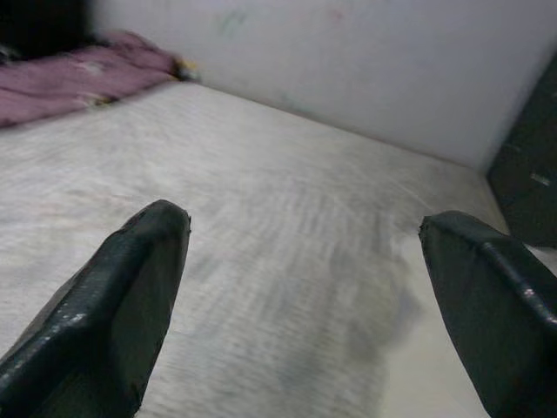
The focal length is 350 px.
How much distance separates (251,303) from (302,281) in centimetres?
11.3

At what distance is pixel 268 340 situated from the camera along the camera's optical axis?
0.535 m

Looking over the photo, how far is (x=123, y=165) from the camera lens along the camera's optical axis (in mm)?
871

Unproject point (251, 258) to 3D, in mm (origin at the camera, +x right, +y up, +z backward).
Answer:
(-49, -101, -680)

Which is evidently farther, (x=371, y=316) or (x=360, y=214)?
(x=360, y=214)

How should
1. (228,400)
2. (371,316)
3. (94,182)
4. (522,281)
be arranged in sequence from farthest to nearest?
1. (94,182)
2. (371,316)
3. (228,400)
4. (522,281)

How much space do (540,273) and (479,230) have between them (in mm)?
17

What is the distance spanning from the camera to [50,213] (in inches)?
26.67

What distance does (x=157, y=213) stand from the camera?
0.277ft

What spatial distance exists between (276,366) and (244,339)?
0.202ft

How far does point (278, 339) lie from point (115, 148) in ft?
2.237

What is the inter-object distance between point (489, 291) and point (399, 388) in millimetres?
410

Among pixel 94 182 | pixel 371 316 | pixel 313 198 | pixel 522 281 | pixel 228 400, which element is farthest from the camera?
pixel 313 198

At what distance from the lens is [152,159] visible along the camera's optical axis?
921 millimetres

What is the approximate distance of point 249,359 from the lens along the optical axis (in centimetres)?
50.3

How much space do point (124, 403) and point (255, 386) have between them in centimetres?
45.4

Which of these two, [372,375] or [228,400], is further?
[372,375]

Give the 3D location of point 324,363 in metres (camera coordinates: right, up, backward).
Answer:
(0.069, -0.233, -0.521)

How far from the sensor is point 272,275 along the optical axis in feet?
2.143

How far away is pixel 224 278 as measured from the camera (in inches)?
24.52

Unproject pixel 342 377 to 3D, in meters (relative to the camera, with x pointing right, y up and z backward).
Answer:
(0.093, -0.248, -0.509)

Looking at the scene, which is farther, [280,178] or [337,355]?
[280,178]

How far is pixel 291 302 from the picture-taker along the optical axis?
60.8cm
